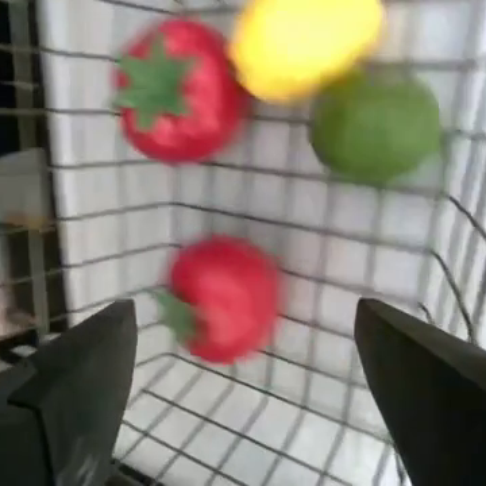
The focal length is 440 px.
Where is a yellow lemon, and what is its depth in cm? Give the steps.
Location: (301, 39)
Opposite edges: (230, 51), (369, 51)
Size in the image = 369 - 230 = 139 px
Real size: about 6.0 cm
Depth = focal length * real size / size in the image = 440 * 6.0 / 139 = 19.0 cm
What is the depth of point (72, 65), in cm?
32.0
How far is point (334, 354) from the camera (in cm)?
26.1
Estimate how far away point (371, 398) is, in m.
0.255
